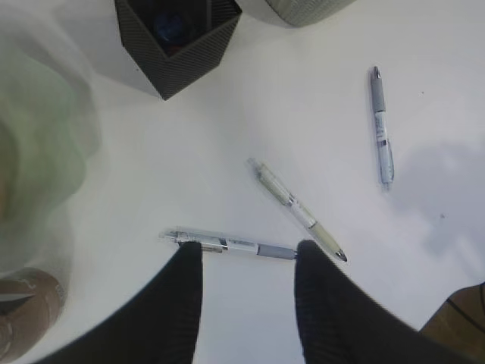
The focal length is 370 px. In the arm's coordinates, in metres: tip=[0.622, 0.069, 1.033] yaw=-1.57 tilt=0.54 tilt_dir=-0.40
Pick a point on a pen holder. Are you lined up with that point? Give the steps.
Pen holder: pixel (177, 39)
Spot straight below the gripper: (187, 232)
Gap right in the picture: about -0.015 m
Gap up in the picture: about 0.189 m
Picture right, in the arm's axes = (cos(yaw), sin(yaw)) = (cos(-1.57), sin(-1.57)) = (0.001, -1.000)
Picture up, in the arm's axes = (-sin(yaw), cos(yaw)) = (1.000, 0.001)
Move = gap right * picture right + gap up * picture up = -0.015 * (0.001, -1.000) + 0.189 * (1.000, 0.001) = (0.189, 0.015) m
Goal = tip + move = (0.622, 0.069) + (0.189, 0.015) = (0.811, 0.084) m
Distance to move = sqrt(0.189^2 + 0.015^2) = 0.190 m
Lined up (within 0.02 m)? 0.190 >= 0.02, so no
